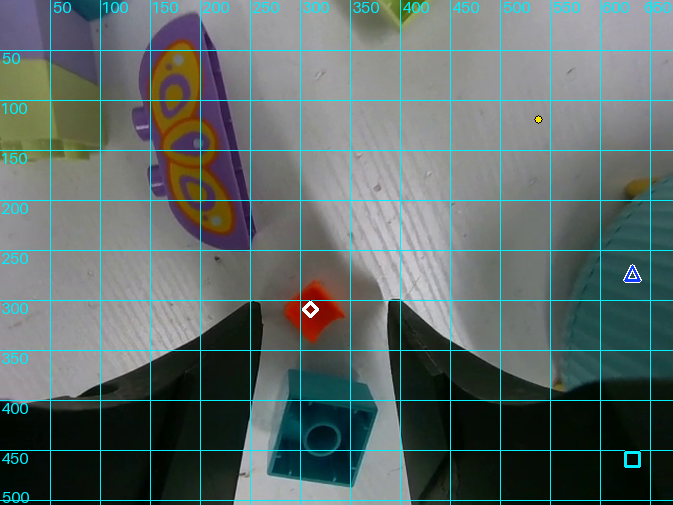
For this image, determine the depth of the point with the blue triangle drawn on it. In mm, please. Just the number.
131
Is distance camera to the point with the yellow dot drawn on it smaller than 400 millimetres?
Yep
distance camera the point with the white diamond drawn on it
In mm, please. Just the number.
154
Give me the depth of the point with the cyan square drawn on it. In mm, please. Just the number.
30
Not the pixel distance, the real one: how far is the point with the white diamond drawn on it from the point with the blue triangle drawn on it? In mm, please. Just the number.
107
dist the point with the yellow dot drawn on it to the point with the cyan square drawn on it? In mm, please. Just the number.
152
